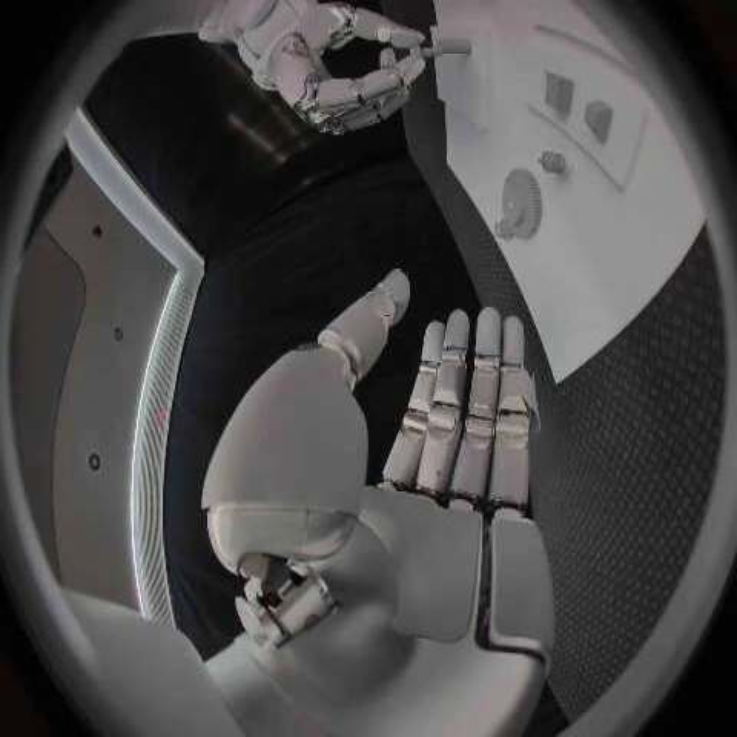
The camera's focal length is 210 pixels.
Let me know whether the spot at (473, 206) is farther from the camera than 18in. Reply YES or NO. NO.
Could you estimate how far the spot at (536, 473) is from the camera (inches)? About 10.0in.
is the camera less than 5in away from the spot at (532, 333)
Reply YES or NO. NO.
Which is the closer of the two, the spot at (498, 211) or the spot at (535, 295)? The spot at (535, 295).
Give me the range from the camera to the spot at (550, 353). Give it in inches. About 7.3in.
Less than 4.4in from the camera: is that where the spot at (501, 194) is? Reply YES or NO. NO.
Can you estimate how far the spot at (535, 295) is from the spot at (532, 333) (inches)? About 2.1in.
